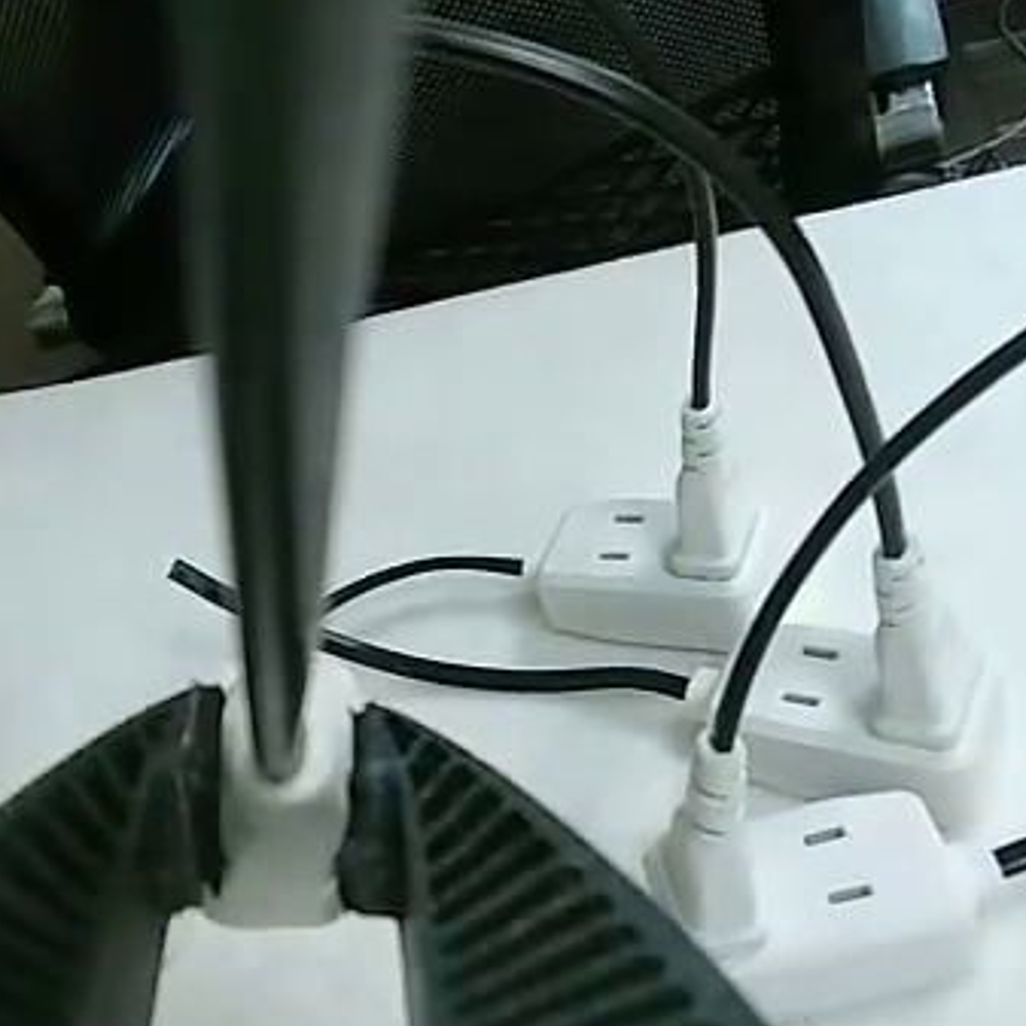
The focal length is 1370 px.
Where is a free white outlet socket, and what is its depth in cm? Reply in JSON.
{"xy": [604, 583], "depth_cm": 30.8}
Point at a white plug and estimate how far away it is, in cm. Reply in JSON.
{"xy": [887, 710], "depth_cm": 25.0}
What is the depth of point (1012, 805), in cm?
25.2
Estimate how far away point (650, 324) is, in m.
0.41
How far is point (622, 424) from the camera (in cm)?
37.5
